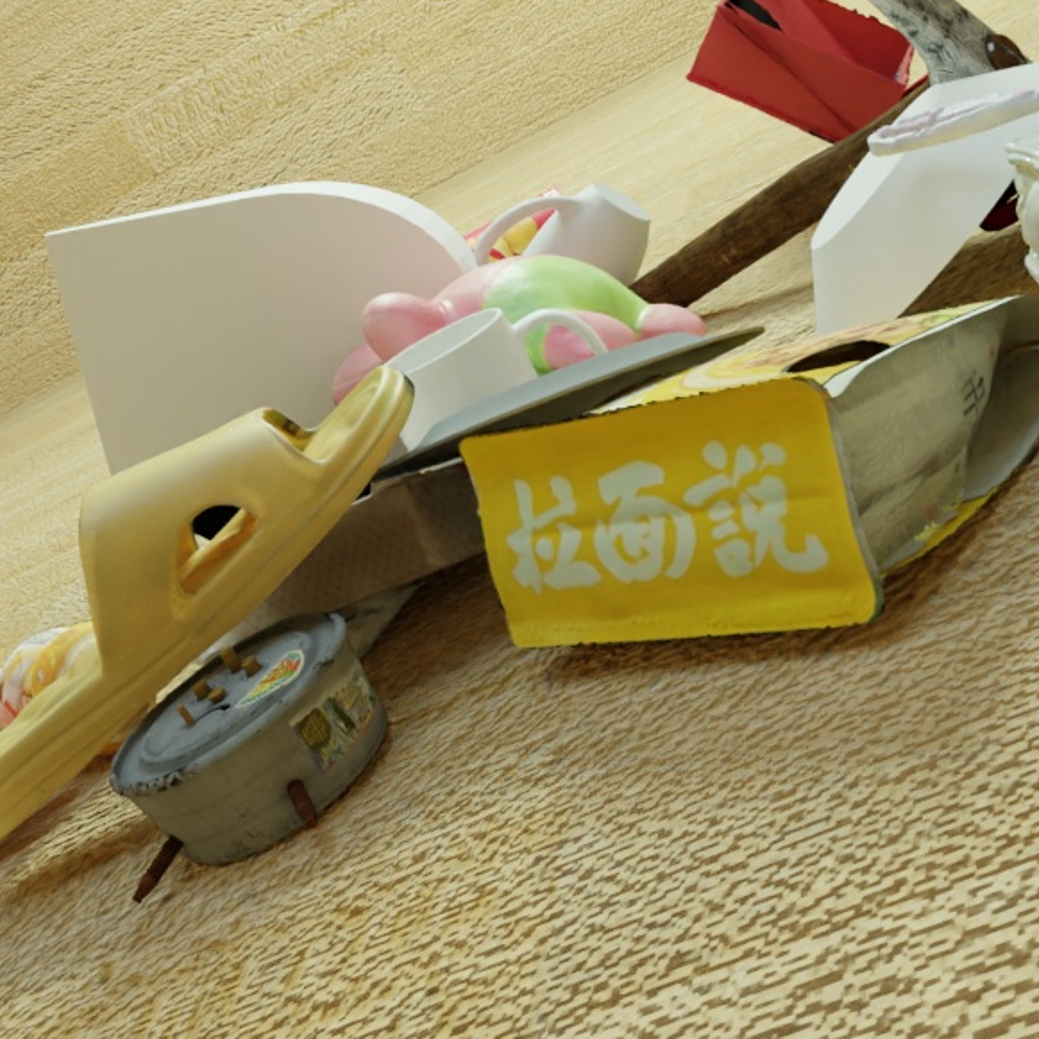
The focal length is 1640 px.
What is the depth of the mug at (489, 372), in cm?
81.3
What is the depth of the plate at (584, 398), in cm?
69.2
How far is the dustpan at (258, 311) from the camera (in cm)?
104.8
